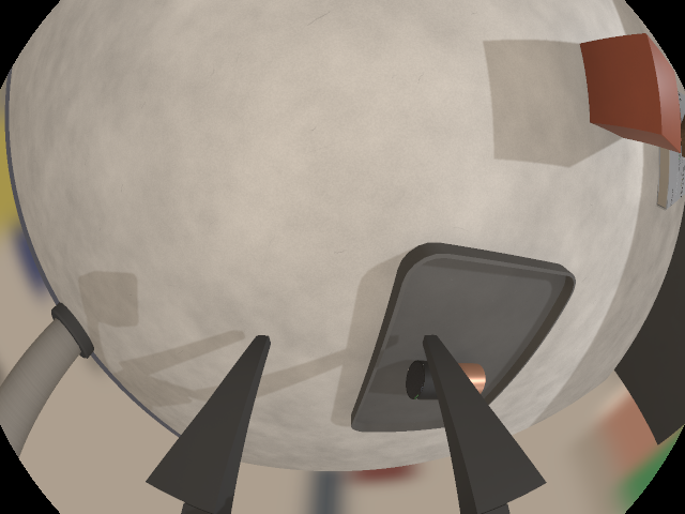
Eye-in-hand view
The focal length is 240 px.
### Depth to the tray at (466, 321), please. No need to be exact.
13 cm

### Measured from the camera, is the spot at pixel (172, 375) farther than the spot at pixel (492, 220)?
yes

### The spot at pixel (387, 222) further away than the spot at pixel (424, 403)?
no

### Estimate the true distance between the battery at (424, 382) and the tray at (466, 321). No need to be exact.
4 cm

